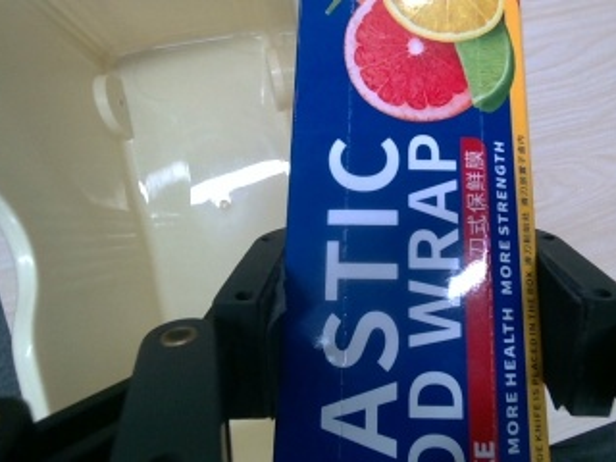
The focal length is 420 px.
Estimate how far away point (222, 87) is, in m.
0.360
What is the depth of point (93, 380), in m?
0.237
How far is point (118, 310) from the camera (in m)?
0.284
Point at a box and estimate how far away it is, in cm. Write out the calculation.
Location: (412, 370)
Opposite edges: (289, 231), (534, 229)
Size in the image = √((534 − 289)² + (231 − 229)²) = 245 px
True size ≈ 5.1 cm
Depth = focal length × true size / size in the image = 420 × 5.1 / 245 = 8.7 cm
